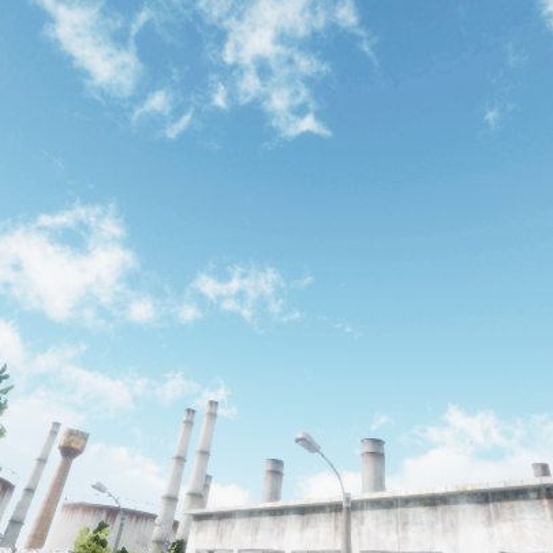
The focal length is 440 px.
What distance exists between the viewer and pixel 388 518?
17661 millimetres

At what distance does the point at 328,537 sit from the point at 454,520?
19.9 ft

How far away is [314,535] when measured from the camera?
64.9ft

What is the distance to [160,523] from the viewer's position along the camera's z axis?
3303 cm

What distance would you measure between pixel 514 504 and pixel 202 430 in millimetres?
60828

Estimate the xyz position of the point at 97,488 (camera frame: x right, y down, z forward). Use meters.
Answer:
(-10.42, 12.43, 24.39)

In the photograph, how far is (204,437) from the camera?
68.4m

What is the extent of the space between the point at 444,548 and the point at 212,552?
16896 mm

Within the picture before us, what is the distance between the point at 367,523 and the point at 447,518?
360 cm

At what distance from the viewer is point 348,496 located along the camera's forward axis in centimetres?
1433

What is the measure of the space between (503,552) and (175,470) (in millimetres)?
65075

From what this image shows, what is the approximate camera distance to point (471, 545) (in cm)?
1500

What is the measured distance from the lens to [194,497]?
206 feet

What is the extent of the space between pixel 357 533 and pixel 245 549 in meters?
7.59

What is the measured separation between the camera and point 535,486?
1444cm

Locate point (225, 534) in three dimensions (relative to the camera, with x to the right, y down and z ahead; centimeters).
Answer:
(-294, 1482, 2408)

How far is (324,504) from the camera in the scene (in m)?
20.3

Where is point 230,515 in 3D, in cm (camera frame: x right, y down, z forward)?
(-276, 1402, 2463)

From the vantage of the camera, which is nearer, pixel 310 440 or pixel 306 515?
pixel 310 440
